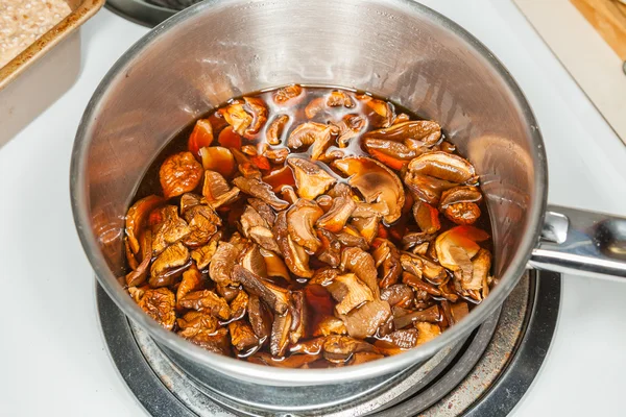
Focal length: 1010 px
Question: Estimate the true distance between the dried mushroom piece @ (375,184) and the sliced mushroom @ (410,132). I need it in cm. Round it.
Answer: 3 cm

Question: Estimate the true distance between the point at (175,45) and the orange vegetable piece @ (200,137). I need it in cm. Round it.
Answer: 4 cm

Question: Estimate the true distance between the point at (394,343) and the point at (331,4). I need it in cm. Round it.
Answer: 15 cm

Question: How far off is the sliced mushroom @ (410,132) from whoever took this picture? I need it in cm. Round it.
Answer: 45 cm

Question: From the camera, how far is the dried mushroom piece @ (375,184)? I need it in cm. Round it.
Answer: 43 cm

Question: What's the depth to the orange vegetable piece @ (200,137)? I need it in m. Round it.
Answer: 0.45 m

